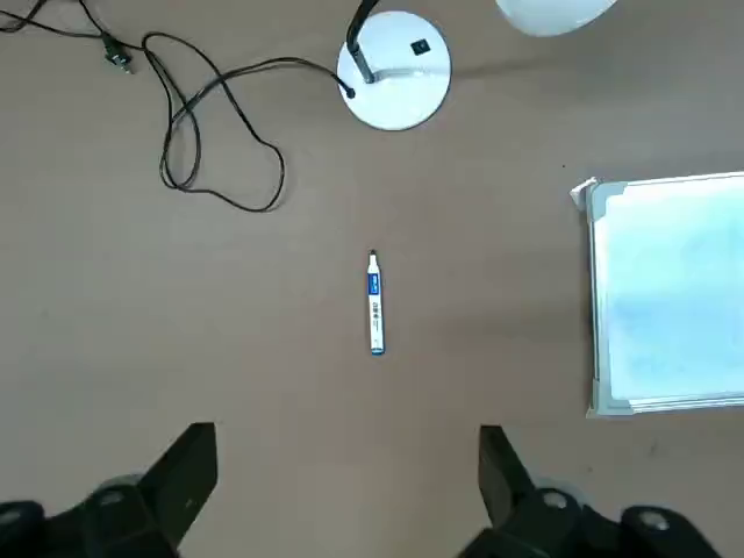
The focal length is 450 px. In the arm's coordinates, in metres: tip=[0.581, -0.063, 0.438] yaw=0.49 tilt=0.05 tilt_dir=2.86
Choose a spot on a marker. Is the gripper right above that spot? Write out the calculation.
Marker: pixel (376, 306)
Where the gripper would land: (385, 293)
Gap right in the picture ≈ -0.012 m
Gap up in the picture ≈ -0.016 m
Picture right, in the arm's axes = (cos(yaw), sin(yaw)) = (cos(0.49), sin(0.49)) = (0.882, 0.471)
Picture up, in the arm's axes = (-sin(yaw), cos(yaw)) = (-0.471, 0.882)
Move = gap right × picture right + gap up × picture up = -0.012 × (0.882, 0.471) + (-0.016) × (-0.471, 0.882) = (-0.003, -0.020) m
Target = tip + move = (0.581, -0.063) + (-0.003, -0.020) = (0.578, -0.083) m
Distance to move = √((-0.003)² + (-0.020)²) = 0.02022 m
Lined up (within 0.02 m)? 0.02022 ≥ 0.02, so no
